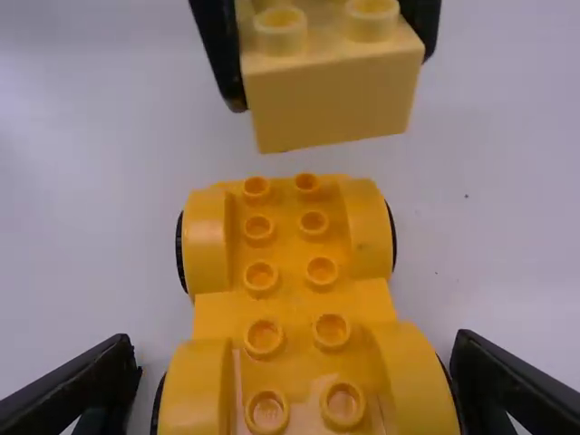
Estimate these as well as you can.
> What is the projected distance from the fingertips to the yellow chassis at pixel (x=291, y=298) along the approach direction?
The yellow chassis at pixel (x=291, y=298): 0.5 centimeters.
